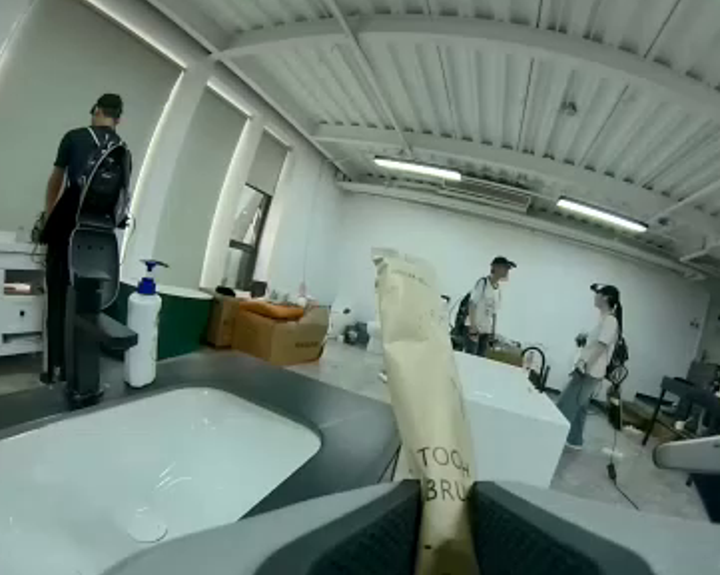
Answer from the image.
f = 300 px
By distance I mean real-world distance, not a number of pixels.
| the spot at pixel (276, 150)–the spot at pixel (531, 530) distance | 4.9 metres |
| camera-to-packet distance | 0.1 metres |
